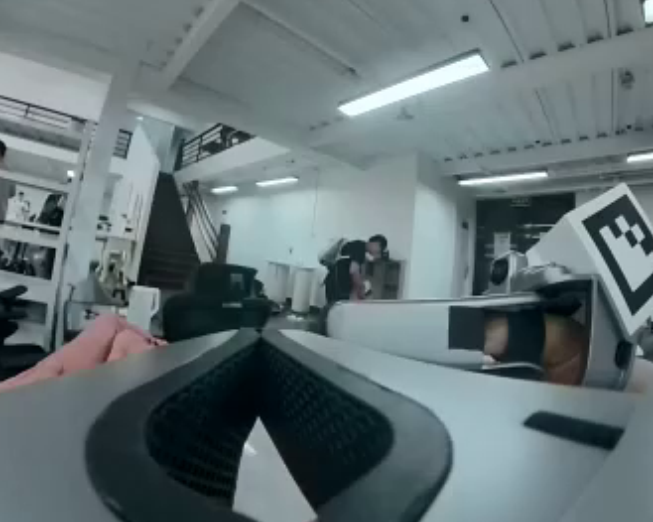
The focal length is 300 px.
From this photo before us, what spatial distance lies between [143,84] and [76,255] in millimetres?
1906

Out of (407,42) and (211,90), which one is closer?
(407,42)

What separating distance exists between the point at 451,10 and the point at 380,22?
0.531 m

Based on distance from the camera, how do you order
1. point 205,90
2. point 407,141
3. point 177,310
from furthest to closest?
point 407,141
point 205,90
point 177,310

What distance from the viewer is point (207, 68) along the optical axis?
8.123ft

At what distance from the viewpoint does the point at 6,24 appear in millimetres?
1214

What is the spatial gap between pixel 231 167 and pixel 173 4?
4082mm

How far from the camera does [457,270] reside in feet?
19.362

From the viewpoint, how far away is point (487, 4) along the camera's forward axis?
156.3cm

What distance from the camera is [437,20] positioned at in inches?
69.47

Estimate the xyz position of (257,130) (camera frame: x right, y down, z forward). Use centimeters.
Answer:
(-84.7, -164.8, 348.2)

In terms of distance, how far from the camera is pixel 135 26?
1717 millimetres

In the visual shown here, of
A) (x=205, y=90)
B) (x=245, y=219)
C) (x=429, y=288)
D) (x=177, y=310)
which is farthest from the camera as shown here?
(x=245, y=219)

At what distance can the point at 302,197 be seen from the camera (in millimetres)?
5704

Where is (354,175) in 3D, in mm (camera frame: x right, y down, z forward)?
(506, -1434, 5065)

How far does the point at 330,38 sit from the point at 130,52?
2.026 m

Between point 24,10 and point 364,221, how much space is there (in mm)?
5126

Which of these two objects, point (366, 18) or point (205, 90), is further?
point (205, 90)

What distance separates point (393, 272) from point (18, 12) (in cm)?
545.2

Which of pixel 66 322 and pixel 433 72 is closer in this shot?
pixel 66 322

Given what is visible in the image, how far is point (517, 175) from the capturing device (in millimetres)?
4090

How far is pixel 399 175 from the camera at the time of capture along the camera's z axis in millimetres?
4591

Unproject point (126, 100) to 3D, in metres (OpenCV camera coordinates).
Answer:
(-1.948, -1.531, 2.232)
